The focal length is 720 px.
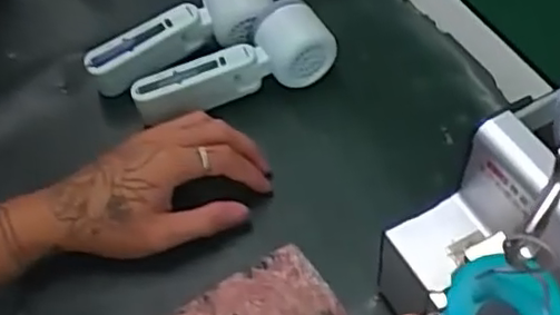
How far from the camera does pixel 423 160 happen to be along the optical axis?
56.8cm

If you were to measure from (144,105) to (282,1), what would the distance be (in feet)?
0.474

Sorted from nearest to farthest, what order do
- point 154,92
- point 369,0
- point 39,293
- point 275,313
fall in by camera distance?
point 275,313 < point 39,293 < point 154,92 < point 369,0

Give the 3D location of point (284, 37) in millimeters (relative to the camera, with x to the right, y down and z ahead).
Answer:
(4, -99, 590)

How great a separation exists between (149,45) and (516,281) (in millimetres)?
470

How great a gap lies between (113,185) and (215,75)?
0.463 feet

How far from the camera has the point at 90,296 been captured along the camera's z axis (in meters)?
0.516

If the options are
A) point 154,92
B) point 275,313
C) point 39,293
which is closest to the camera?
point 275,313

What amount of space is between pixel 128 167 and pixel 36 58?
0.238m

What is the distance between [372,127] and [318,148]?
47 millimetres

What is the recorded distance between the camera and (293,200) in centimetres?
56.6

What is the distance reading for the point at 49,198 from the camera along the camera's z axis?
50.0 cm

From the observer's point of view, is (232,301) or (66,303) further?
(66,303)

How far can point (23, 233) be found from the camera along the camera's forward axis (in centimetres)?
48.7

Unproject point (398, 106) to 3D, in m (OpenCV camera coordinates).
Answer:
(0.098, -0.043, 0.593)

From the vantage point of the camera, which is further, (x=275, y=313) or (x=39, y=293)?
(x=39, y=293)

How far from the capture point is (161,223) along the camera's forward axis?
0.494m

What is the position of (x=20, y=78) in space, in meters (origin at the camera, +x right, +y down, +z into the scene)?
(-0.232, -0.071, 0.642)

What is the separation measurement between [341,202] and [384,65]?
130 millimetres

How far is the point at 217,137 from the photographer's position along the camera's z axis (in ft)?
1.703

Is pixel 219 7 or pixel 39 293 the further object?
pixel 219 7

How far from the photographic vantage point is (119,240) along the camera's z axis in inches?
19.36

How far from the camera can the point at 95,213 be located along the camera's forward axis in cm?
49.0
